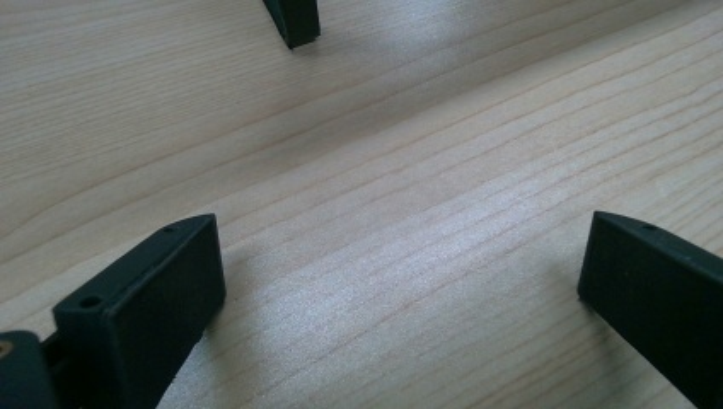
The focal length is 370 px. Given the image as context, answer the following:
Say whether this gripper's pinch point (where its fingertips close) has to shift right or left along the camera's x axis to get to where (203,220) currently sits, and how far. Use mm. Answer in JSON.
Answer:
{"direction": "left", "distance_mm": 48}

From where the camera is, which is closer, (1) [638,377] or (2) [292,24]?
(1) [638,377]

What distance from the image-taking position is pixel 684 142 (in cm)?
15.9

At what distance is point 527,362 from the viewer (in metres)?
0.120

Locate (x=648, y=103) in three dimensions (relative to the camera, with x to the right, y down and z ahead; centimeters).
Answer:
(13.2, -4.7, 16.9)

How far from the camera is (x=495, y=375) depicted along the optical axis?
11.9 cm

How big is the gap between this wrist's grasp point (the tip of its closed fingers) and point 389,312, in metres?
0.032

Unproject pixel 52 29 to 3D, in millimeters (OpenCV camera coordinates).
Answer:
(-158, -89, 188)

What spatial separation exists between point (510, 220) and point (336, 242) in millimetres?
67

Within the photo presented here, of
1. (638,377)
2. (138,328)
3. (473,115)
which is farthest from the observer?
(473,115)

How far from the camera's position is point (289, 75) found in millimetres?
175

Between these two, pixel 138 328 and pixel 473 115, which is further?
pixel 473 115

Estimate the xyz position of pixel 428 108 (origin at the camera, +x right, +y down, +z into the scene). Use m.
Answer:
(0.030, -0.044, 0.167)

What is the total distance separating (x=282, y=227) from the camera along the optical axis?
0.141 meters

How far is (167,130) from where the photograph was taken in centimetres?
16.0

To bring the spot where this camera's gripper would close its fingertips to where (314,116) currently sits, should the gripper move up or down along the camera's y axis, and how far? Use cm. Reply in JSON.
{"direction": "up", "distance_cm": 4.7}

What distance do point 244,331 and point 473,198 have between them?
0.320 ft

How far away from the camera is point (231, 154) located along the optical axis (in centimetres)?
15.5

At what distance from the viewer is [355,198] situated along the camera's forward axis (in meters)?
0.146

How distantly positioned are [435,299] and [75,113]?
0.572ft

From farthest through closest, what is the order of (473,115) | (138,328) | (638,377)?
(473,115), (638,377), (138,328)

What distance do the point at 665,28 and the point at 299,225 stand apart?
0.699 ft

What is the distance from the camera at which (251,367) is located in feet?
0.391

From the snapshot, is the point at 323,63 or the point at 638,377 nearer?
the point at 638,377

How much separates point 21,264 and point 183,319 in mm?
99

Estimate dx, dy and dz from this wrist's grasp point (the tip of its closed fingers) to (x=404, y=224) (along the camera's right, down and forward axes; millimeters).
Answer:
(7, 0, 28)

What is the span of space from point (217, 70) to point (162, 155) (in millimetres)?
51
